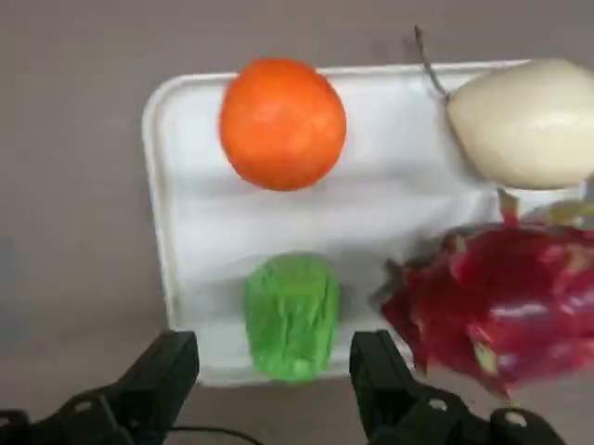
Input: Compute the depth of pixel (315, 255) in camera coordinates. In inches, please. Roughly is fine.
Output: 10 inches.
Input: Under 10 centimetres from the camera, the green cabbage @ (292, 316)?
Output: No.
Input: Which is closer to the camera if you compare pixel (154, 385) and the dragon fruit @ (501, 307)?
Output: Pixel (154, 385).
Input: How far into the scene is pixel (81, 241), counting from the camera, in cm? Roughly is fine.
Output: 25 centimetres.
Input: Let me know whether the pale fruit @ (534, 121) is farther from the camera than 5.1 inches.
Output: Yes.
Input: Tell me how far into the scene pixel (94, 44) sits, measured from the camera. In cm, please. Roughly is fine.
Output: 23 centimetres.
